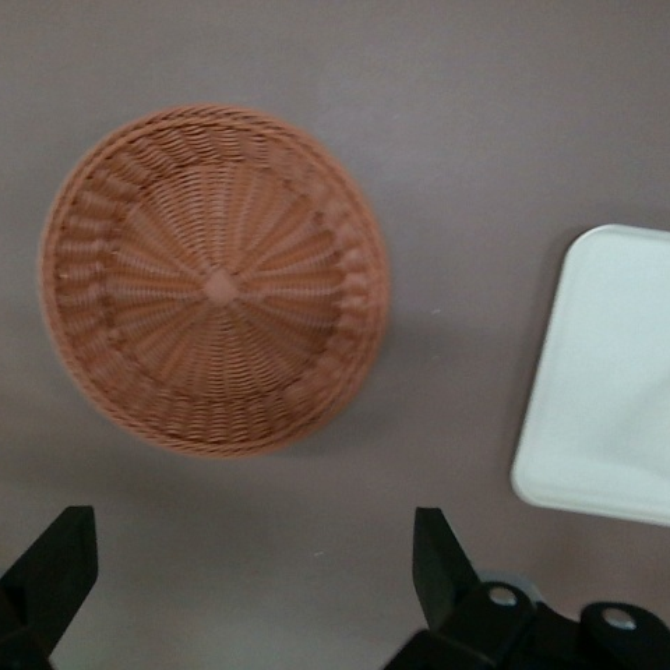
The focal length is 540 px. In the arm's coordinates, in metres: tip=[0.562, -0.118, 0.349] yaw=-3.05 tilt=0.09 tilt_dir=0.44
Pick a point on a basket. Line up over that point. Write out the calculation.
Basket: at (215, 279)
Where the gripper would land: (313, 328)
Error right in the image ~ -0.087 m
Error up in the image ~ 0.044 m
Image right, in the arm's axes = (cos(yaw), sin(yaw)) = (cos(-3.05), sin(-3.05)) = (-0.996, -0.091)
Image up, in the arm's axes = (-sin(yaw), cos(yaw)) = (0.091, -0.996)
Move = error right * image right + error up * image up = -0.087 * (-0.996, -0.091) + 0.044 * (0.091, -0.996) = (0.091, -0.036) m
Target = tip + move = (0.562, -0.118) + (0.091, -0.036) = (0.653, -0.154) m
Length of the move = sqrt(0.091**2 + (-0.036)**2) = 0.098 m
Lined up before the move (within 0.02 m)? 0.098 >= 0.02, so no
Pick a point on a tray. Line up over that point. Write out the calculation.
Tray: at (616, 378)
Where the gripper would land: (313, 328)
Error right in the image ~ 0.277 m
Error up in the image ~ -0.050 m
Image right, in the arm's axes = (cos(yaw), sin(yaw)) = (cos(-3.05), sin(-3.05)) = (-0.996, -0.091)
Image up, in the arm's axes = (-sin(yaw), cos(yaw)) = (0.091, -0.996)
Move = error right * image right + error up * image up = 0.277 * (-0.996, -0.091) + (-0.050) * (0.091, -0.996) = (-0.280, 0.025) m
Target = tip + move = (0.562, -0.118) + (-0.280, 0.025) = (0.282, -0.093) m
Length of the move = sqrt((-0.280)**2 + 0.025**2) = 0.281 m
Lined up before the move (within 0.02 m)? 0.281 >= 0.02, so no
